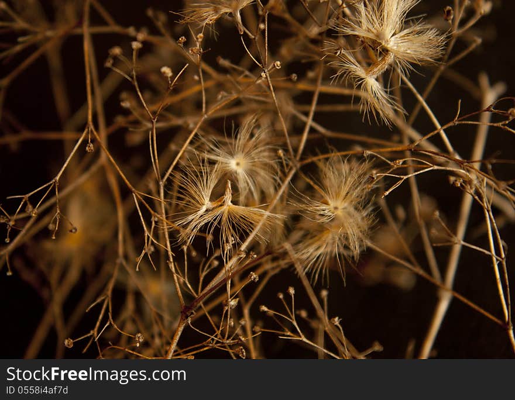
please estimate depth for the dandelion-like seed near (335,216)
Estimated at 0.092m.
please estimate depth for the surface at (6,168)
Estimated at 0.124m.
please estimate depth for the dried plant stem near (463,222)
Estimated at 0.108m.
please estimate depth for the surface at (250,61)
Estimated at 0.120m.
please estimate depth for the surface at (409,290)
Estimated at 0.115m.
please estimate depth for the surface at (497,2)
Estimated at 0.113m.
